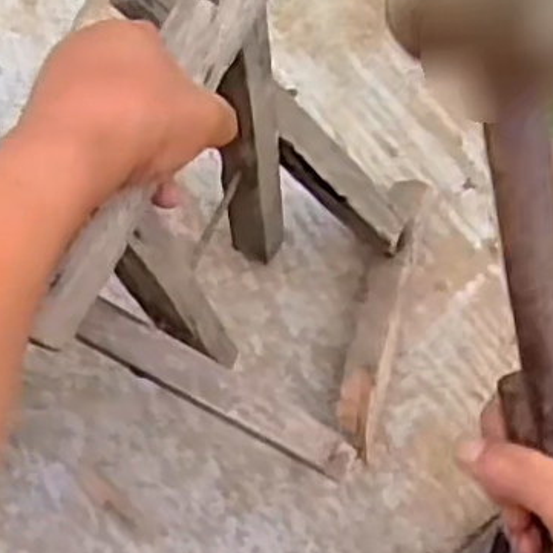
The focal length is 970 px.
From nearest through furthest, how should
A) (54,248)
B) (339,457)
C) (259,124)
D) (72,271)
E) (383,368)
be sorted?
(54,248) < (72,271) < (259,124) < (339,457) < (383,368)

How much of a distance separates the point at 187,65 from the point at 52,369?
31.7 centimetres

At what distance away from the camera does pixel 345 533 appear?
2.220ft

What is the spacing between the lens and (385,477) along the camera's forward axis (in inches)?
26.67

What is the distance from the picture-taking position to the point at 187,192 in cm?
70.0

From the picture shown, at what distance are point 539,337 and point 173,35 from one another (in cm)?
20.2

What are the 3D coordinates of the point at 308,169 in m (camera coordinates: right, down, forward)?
(0.019, -0.065, 0.590)

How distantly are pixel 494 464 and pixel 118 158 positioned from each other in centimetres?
19.1

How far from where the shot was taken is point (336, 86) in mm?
690

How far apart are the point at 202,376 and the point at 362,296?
0.544 ft

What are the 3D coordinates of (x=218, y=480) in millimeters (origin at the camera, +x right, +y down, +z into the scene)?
(-41, 143, 675)

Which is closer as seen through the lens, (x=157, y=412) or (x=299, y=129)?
(x=299, y=129)

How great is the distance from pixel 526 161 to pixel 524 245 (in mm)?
31

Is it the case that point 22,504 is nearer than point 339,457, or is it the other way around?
point 339,457

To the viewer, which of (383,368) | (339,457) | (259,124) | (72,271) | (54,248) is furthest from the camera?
(383,368)

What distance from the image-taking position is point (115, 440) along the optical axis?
67.3 centimetres

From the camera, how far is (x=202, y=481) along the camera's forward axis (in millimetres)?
674

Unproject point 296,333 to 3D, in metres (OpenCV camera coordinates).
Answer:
(0.014, 0.040, 0.681)

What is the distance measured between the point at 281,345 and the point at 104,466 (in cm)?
15.0

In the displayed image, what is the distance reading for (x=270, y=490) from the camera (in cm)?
67.5

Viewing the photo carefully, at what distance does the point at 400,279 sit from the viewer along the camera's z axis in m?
0.644

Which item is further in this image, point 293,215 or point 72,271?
point 293,215

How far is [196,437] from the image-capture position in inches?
26.57
